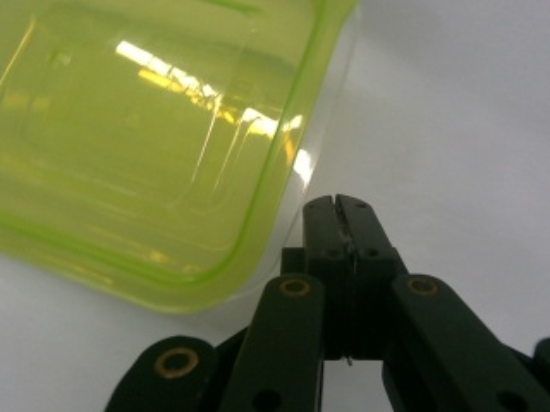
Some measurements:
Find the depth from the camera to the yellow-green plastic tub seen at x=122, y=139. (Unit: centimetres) 15 cm
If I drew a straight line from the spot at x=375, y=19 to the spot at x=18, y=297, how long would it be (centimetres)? 18 cm
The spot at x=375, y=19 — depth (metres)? 0.15 m
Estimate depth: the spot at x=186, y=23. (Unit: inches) 6 in
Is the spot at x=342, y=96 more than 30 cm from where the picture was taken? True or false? false
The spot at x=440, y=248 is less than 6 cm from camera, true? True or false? false
